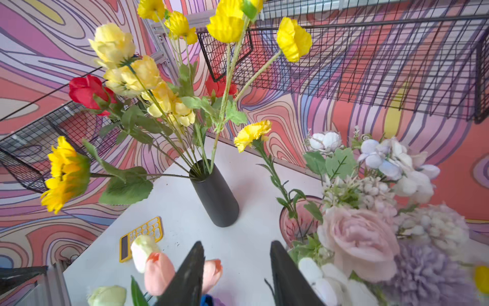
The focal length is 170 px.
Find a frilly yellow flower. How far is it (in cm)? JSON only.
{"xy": [294, 39], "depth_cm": 17.1}
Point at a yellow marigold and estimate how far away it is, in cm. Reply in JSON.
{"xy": [253, 132], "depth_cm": 27.8}
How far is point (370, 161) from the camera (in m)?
0.216
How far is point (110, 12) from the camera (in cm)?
54.4
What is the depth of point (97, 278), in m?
0.537
